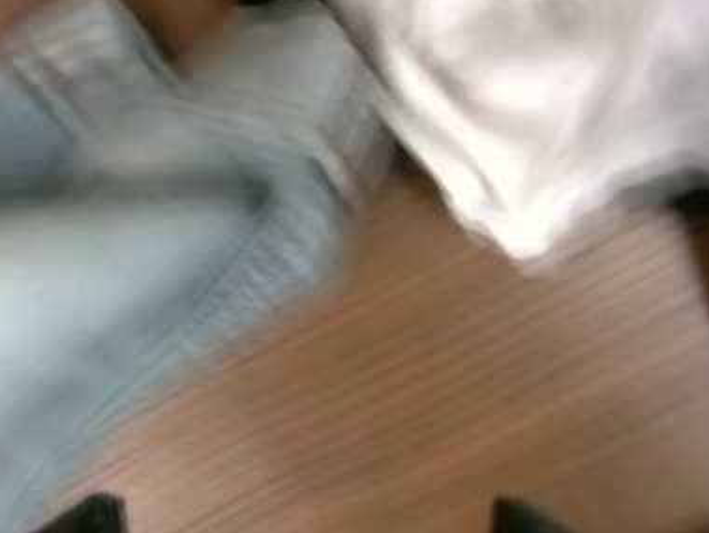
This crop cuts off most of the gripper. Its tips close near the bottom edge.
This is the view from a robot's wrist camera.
- How much further along its pointing direction must the tool tip go to reach the level of the white garment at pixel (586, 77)? Use cm. Don't use digits.
- fourteen centimetres
- State whether the white garment appears left or right of the gripper.
- right
- For pointing straight at the white garment, is the needed shift up or down in the camera frame?
- up
